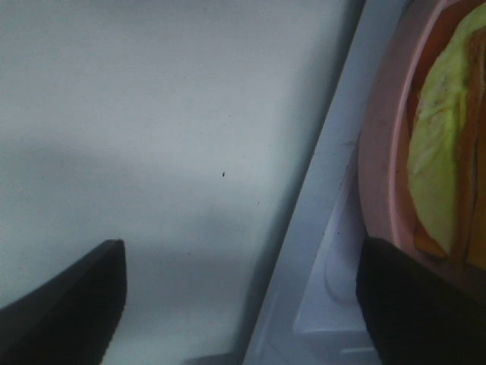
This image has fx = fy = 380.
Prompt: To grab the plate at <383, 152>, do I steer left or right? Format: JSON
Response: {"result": "right"}

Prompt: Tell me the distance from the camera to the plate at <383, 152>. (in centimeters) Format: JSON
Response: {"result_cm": 17.8}

